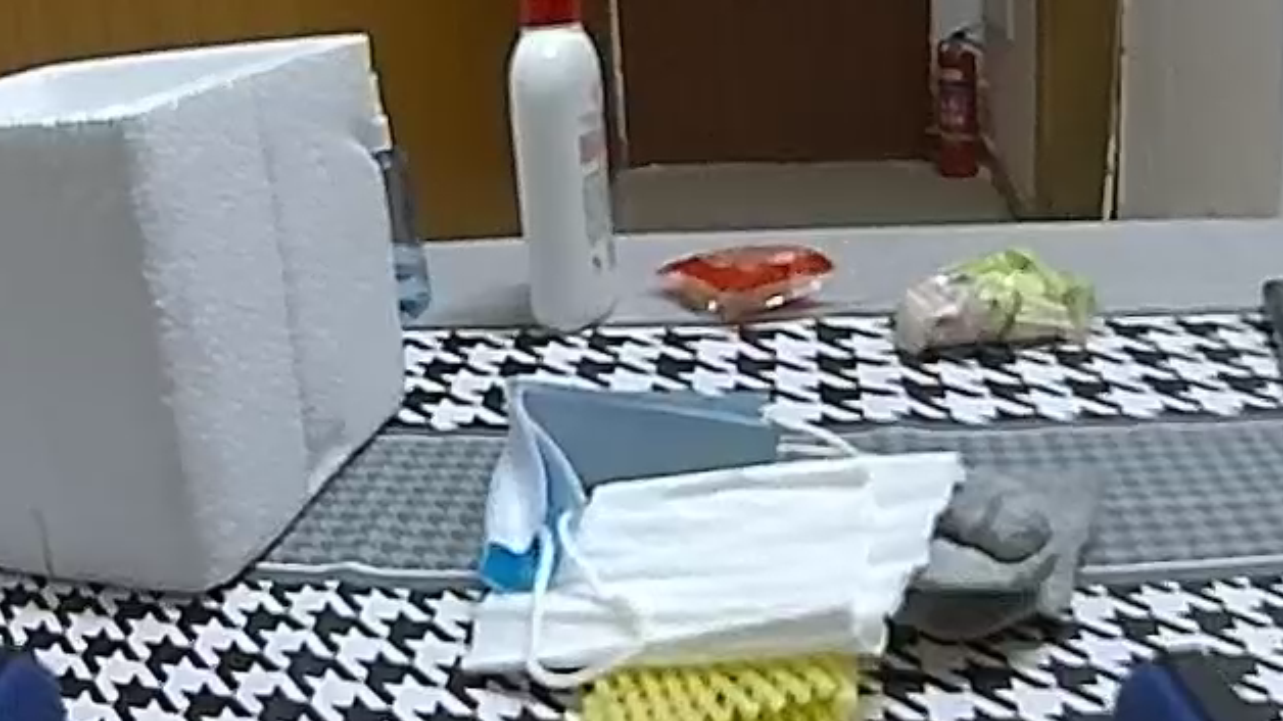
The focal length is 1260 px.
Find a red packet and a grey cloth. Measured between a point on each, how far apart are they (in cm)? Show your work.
Red packet: at (748, 278), depth ≈ 60.9 cm
Grey cloth: at (1004, 540), depth ≈ 32.9 cm
Difference in the image plane ≈ 8.3 cm
Depth difference = 60.9 − 32.9 = 28.0 cm
Straight-line distance = √(difference in the image plane² + depth difference²) = √(8.3² + 28.0²) = 29.2 cm
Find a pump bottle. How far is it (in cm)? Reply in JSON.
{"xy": [558, 152], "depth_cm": 58.7}
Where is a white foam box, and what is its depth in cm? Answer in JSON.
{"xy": [94, 315], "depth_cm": 36.4}
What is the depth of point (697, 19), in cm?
406.6
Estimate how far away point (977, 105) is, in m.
3.78
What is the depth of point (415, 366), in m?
0.59
